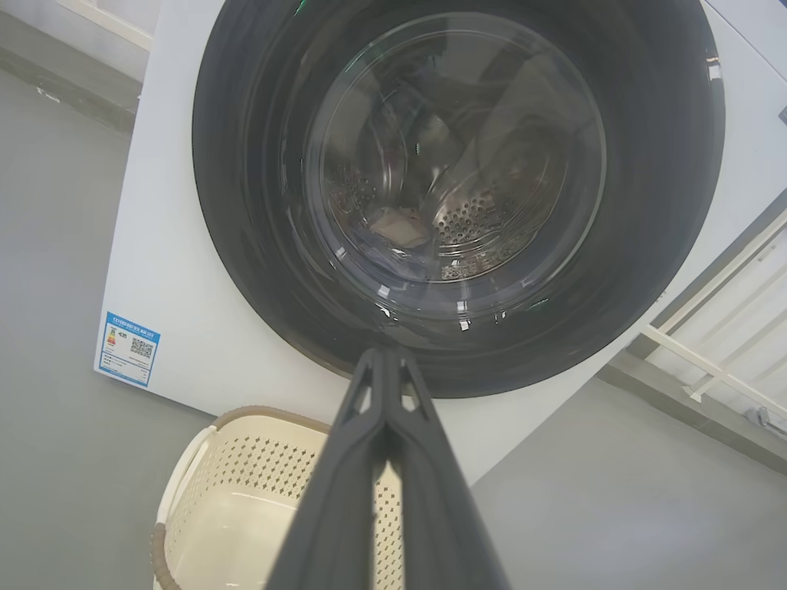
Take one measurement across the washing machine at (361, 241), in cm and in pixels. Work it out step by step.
Actual size ≈ 66.2 cm
Edge pixels: (113, 241), (731, 241)
Size in the image = 731 - 113 = 618 px
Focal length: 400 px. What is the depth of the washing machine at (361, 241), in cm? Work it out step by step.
Distance from the camera = focal length × actual size / size in the image = 400 × 66.2 / 618 = 42.8 cm
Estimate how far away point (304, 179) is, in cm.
40.6
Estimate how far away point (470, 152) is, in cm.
40.5
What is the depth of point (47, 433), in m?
0.457
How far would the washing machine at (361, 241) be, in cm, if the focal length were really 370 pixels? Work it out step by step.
Distance from the camera = focal length × actual size / size in the image = 370 × 66.2 / 618 = 39.6 cm
